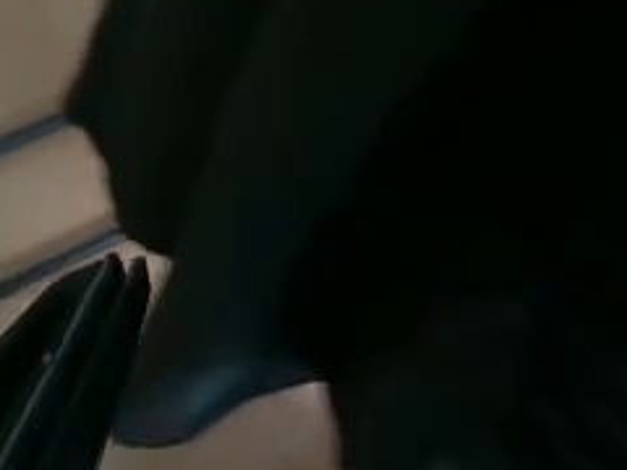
<question>dist the spot at pixel (228, 463) to the spot at pixel (283, 426), in cm? A rough figure will do. Digits only.</question>
<answer>8</answer>
<question>Checking: how far is the spot at pixel (27, 142) from the spot at pixel (3, 309), in cm? A rough figure will do. Digits only.</question>
<answer>21</answer>
<question>Checking: how far is the spot at pixel (3, 309) from my camera right now, in cm? A rough figure will do. Digits only.</question>
<answer>106</answer>
<question>distance from camera to the spot at pixel (27, 142), in cm? A rough figure will do. Digits only.</question>
<answer>110</answer>
<question>What depth does the camera see the spot at pixel (283, 426) at, in cm? A rough figure will do. Digits only.</question>
<answer>107</answer>
<question>What's the depth of the spot at pixel (16, 265) in this frame, in cm? A rough figure will do. Digits only.</question>
<answer>107</answer>
<question>How far into the scene is the spot at pixel (228, 463), counting from the camera, in cm? A rough figure will do. Digits only.</question>
<answer>105</answer>
